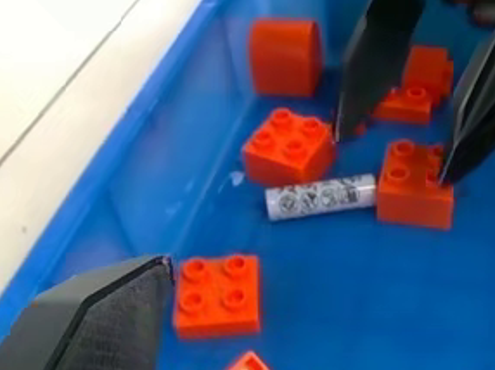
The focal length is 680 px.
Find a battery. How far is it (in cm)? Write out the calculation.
Pixel: (321, 199)
Edges: (265, 205), (375, 190)
Apparent size = √((375 − 265)² + (205 − 190)²) = 111 px
Actual size ≈ 4.4 cm
Depth = focal length × actual size ÷ apparent size = 680 × 4.4 ÷ 111 = 27.0 cm
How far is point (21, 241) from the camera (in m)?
0.283
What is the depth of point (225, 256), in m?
0.267
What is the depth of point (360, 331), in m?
0.241
